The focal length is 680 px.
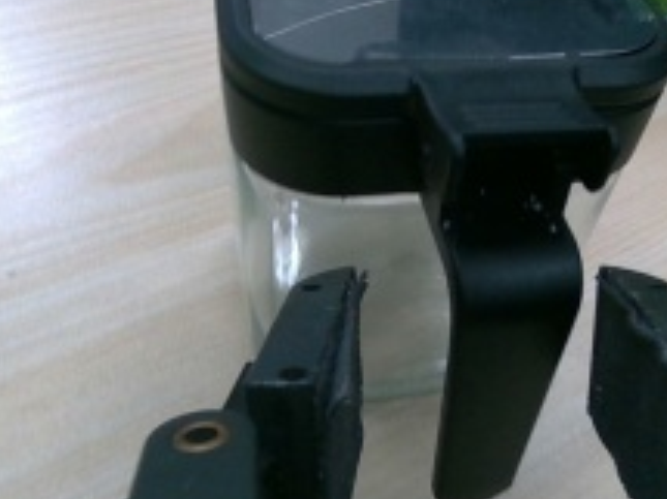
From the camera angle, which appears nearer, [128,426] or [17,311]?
[128,426]

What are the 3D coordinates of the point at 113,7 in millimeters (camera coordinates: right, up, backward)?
(-84, 94, -278)

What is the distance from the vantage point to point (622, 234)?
0.198 metres

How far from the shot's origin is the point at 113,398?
0.520 feet

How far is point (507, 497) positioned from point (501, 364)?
0.076 meters

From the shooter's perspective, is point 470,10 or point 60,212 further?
point 60,212

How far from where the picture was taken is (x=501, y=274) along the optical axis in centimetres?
7.5

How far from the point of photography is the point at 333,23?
0.092 m

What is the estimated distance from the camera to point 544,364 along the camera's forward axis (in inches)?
3.18

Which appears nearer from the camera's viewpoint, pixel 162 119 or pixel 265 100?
pixel 265 100

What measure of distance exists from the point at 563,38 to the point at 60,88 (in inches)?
7.67

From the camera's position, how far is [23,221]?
196 mm

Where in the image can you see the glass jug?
[389,212]

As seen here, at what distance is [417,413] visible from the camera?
0.156m

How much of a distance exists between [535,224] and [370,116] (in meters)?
0.025

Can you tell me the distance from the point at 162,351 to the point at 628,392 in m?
0.115

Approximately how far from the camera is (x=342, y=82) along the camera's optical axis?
0.278 ft

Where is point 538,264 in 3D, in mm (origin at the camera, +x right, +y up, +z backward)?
(24, -2, -76)
